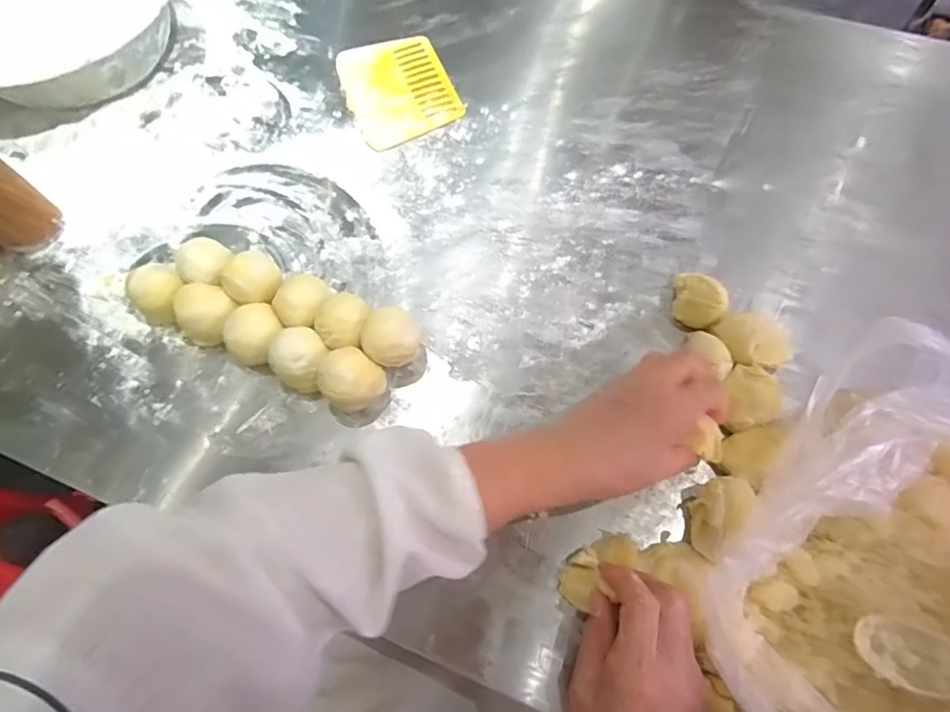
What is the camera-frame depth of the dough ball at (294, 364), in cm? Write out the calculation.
Edges: (302, 326), (302, 393)
Physical size across the view ≈ 5.7 cm
Apparent size = 393 − 326 = 67 px
Focal length ≈ 530 px
Distance from the camera = focal length × physical size ÷ apparent size = 530 × 5.7 ÷ 67 = 45.1 cm
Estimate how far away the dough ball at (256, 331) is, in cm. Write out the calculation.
Edges: (252, 303), (252, 367)
Physical size across the view ≈ 5.6 cm
Apparent size = 367 − 303 = 64 px
Distance from the camera = focal length × physical size ÷ apparent size = 530 × 5.6 ÷ 64 = 46.4 cm
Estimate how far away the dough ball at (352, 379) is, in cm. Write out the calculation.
Edges: (316, 380), (387, 380)
Physical size across the view ≈ 5.9 cm
Apparent size = 387 − 316 = 71 px
Distance from the camera = focal length × physical size ÷ apparent size = 530 × 5.9 ÷ 71 = 44.0 cm
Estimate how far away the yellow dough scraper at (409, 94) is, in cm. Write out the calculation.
Edges: (377, 43), (418, 137)
Physical size across the view ≈ 11.8 cm
Apparent size = √((418 − 377)² + (137 − 43)²) = 103 px
Distance from the camera = focal length × physical size ÷ apparent size = 530 × 11.8 ÷ 103 = 60.7 cm
